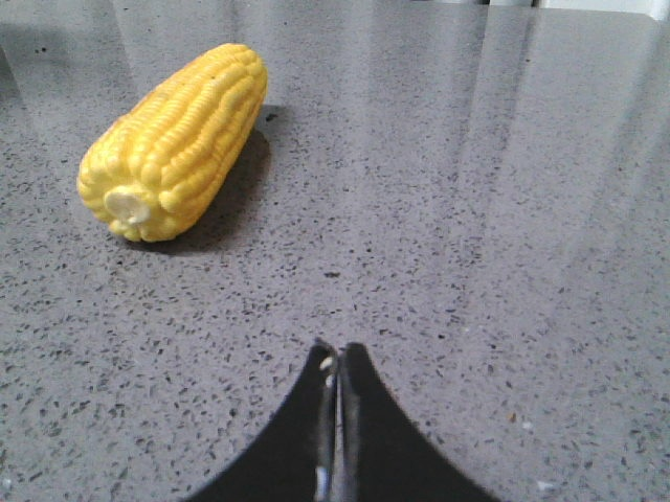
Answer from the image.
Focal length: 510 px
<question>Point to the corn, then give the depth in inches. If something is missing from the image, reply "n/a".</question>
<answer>173,141, 8in</answer>
